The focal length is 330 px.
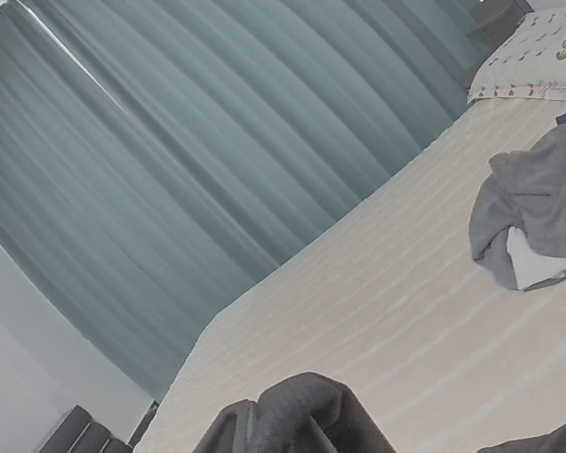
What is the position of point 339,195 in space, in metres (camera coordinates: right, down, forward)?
(0.287, -0.155, 1.679)

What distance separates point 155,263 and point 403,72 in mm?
1739

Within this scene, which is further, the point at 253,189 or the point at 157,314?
the point at 157,314

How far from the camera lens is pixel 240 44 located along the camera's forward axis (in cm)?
148.9

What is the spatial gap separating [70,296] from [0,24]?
203.8 cm

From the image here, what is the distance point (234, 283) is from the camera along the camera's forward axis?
1.937m

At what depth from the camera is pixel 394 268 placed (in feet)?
2.440

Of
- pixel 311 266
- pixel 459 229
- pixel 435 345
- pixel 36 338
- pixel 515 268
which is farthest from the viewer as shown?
pixel 36 338

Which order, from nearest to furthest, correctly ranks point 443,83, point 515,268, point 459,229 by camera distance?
1. point 515,268
2. point 459,229
3. point 443,83

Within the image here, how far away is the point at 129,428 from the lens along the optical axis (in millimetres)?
2122

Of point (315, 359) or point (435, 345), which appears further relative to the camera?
point (315, 359)

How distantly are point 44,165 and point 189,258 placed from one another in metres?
1.187

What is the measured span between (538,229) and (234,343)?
38.75 inches

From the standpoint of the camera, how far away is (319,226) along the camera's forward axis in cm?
175.0

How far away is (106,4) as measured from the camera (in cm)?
147.3

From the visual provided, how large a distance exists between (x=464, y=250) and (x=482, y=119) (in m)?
0.628

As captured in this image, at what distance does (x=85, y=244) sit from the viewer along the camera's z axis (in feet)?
6.593

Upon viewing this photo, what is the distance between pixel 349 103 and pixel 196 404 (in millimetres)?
1401

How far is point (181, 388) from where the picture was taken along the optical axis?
43.24 inches

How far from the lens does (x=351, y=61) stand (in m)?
1.461

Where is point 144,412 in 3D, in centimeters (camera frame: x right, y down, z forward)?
(-108.0, 149.1, 229.4)

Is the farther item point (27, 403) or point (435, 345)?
point (27, 403)

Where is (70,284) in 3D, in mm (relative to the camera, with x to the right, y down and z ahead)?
(-1565, 429, 2147)
